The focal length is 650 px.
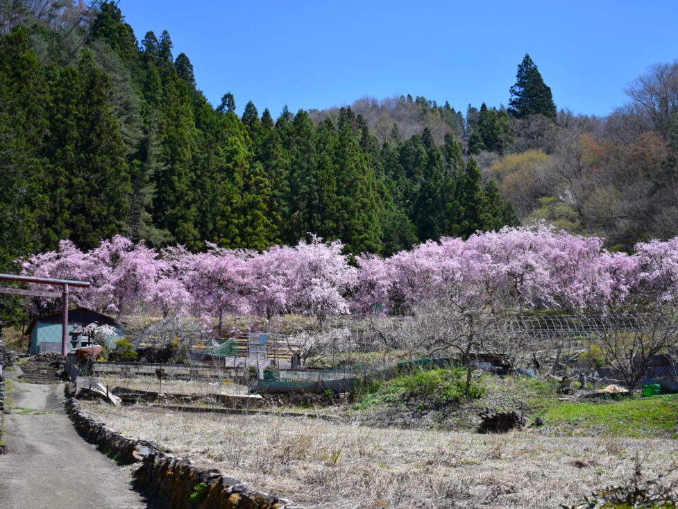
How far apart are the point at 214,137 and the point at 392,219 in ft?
58.9

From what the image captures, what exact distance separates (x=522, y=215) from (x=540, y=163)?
6.82 metres

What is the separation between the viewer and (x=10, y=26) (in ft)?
220

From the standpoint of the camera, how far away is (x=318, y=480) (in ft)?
22.9

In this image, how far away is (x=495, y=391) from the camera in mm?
18093

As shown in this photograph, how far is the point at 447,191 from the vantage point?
54.8 metres

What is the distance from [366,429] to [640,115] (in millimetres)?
54289

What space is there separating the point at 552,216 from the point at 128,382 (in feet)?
134

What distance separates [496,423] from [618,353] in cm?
775

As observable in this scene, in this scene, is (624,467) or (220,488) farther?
(624,467)

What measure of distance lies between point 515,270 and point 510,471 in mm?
32794

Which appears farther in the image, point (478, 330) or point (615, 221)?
point (615, 221)

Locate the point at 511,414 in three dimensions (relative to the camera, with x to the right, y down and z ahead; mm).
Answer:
(3914, 3615, 14595)

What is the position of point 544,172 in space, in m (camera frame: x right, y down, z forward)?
(20.11, -8.02, 63.08)

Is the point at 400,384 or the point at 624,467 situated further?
the point at 400,384

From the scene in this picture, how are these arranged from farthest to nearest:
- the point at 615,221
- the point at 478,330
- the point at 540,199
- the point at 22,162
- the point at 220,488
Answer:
the point at 540,199, the point at 615,221, the point at 22,162, the point at 478,330, the point at 220,488

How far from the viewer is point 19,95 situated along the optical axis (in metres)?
43.0

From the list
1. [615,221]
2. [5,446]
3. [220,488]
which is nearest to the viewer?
[220,488]

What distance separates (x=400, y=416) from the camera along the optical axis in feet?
57.0

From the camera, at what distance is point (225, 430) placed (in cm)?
1188

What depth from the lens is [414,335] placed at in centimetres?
2436

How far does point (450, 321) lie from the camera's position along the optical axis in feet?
72.2

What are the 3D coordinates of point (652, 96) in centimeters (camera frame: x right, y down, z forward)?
(2856, -1441, 5861)
